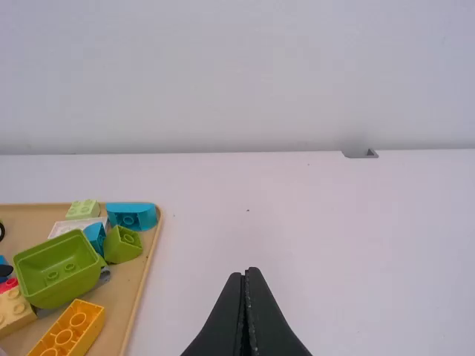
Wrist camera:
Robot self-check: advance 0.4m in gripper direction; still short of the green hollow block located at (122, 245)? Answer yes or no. no
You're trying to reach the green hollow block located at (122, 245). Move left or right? left
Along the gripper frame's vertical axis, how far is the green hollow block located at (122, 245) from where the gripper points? down: 0.135m
